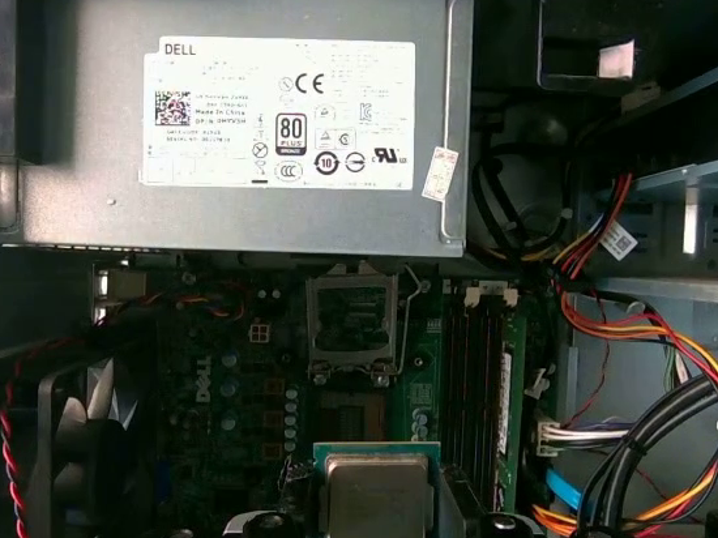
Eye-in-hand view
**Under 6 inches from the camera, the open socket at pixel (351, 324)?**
No

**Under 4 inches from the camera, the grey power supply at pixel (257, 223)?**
No

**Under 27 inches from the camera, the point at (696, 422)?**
Yes

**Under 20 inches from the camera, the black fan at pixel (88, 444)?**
Yes

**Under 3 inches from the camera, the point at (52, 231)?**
No

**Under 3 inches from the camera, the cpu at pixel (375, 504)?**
No

